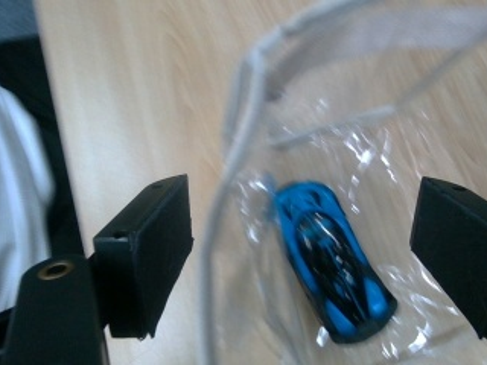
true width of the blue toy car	6.3 centimeters.
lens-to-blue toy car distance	28.6 centimeters.
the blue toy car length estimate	14.8 centimeters.
